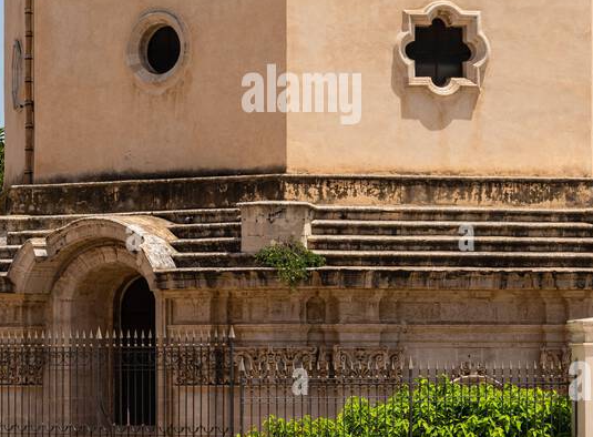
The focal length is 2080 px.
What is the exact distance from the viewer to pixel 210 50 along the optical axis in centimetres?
2740

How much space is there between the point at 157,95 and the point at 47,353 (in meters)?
4.33

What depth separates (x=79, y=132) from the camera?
2859 cm

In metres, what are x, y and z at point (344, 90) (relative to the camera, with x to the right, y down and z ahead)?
(0.62, -1.66, 26.93)

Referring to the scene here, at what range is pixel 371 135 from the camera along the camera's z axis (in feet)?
88.7

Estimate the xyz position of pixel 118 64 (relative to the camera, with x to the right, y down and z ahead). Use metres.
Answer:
(-2.43, -2.09, 28.18)

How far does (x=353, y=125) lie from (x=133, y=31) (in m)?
3.40

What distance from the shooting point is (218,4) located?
2734cm

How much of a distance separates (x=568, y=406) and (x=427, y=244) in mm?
3468

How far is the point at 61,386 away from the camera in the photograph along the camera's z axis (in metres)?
26.2

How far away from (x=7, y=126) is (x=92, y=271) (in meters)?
4.71

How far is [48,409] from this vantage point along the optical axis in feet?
84.3

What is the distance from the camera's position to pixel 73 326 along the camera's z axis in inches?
1057

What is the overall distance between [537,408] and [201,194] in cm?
601

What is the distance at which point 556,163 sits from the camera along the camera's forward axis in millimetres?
27546

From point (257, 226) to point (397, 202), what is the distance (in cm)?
230

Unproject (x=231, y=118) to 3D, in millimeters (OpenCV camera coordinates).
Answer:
(-856, -1313, 27145)

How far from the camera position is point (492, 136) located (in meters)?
27.4
